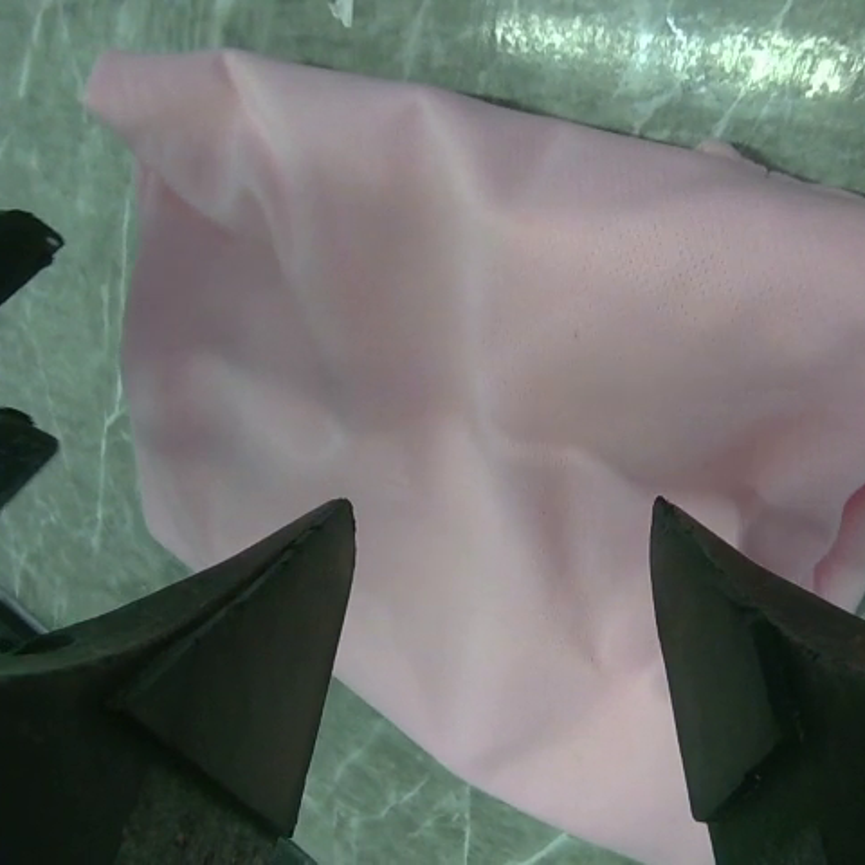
How far forward until the jaws are level with the pink cloth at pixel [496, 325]?
(A) 0.04 meters
(B) 0.01 meters
(C) 0.02 meters

(A)

